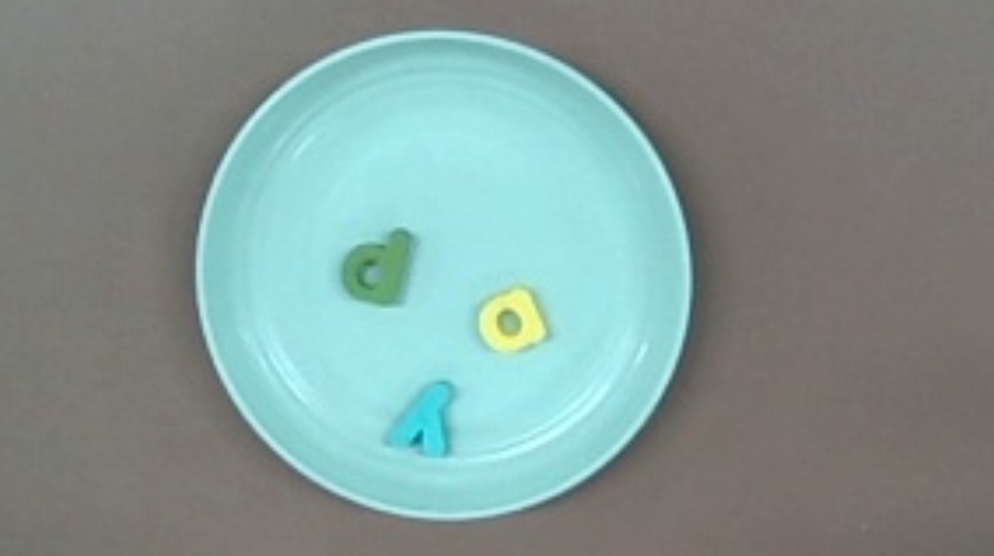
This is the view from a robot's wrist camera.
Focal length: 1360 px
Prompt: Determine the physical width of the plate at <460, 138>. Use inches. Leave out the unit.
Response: 7.8

